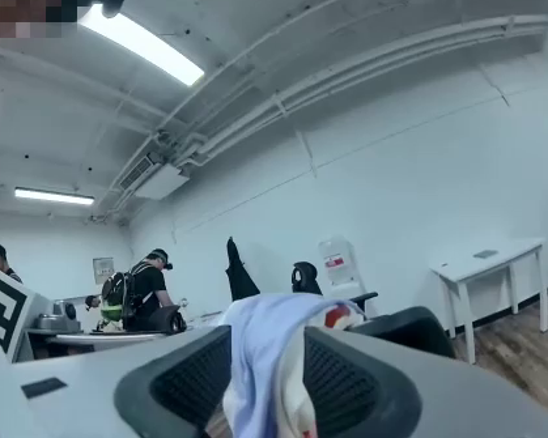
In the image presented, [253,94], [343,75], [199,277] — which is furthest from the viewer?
[199,277]

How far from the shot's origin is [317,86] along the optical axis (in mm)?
1637

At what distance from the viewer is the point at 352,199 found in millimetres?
1851

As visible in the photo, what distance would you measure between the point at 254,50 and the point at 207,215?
2.115m

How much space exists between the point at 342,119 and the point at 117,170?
329.7cm

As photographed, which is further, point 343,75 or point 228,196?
point 228,196

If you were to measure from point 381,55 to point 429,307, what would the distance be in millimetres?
2303

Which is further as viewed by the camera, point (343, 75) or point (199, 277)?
point (199, 277)

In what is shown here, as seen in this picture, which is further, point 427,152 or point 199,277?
point 199,277

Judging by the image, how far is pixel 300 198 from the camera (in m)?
2.092

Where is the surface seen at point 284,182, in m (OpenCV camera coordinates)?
(0.117, -0.410, 2.191)

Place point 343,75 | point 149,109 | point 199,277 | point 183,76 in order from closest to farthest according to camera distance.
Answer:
point 183,76
point 343,75
point 149,109
point 199,277

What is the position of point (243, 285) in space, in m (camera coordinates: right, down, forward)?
(-0.313, 0.696, 1.978)

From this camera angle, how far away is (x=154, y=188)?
2607mm

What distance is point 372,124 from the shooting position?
70.98 inches

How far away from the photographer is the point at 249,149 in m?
2.447

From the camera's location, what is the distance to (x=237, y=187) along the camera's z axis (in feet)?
8.130

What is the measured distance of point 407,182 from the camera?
162.7 cm

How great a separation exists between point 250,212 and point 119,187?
2278 mm

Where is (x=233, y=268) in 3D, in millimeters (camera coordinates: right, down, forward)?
(-433, 530, 2041)

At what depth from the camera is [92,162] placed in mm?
2229

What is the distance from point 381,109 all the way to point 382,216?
1.119 m

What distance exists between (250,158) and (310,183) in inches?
34.24
